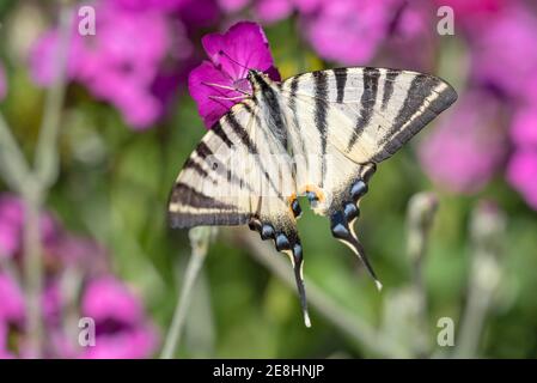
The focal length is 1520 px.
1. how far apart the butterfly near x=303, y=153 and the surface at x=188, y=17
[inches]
about 4.3 inches
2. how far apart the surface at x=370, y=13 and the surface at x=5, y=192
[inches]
about 5.5 inches
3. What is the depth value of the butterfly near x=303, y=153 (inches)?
about 12.7 inches
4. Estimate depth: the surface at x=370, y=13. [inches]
about 15.9 inches
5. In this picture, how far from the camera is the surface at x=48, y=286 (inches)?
about 16.5 inches
